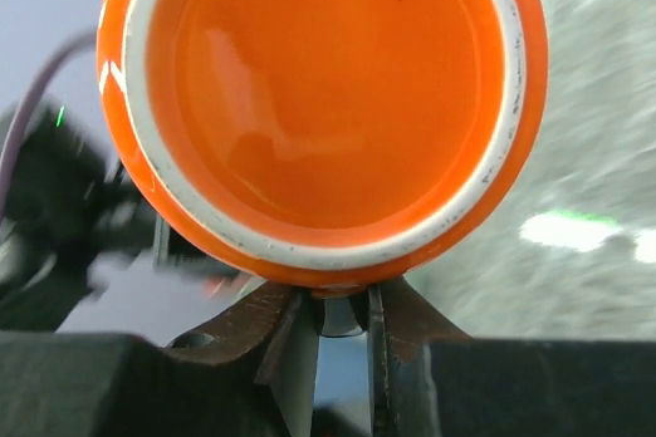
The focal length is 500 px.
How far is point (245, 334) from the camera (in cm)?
7.9
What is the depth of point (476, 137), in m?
0.092
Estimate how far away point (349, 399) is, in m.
0.543
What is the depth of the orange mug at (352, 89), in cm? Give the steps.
True size: about 7.8 cm
Endpoints: (101, 89), (544, 89)
Apparent size = 544 - 101 = 443 px
Distance from the camera = focal length * true size / apparent size = 500 * 7.8 / 443 = 8.8 cm
